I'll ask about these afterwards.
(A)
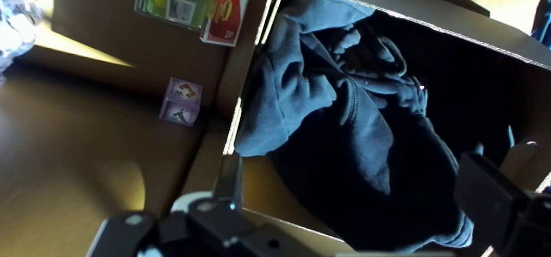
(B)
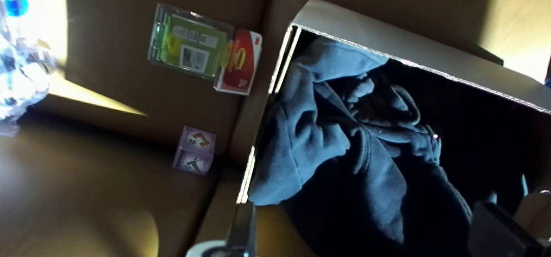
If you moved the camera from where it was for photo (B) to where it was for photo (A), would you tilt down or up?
Down

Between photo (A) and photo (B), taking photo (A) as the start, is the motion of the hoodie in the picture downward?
Yes

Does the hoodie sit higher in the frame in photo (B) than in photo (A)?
No

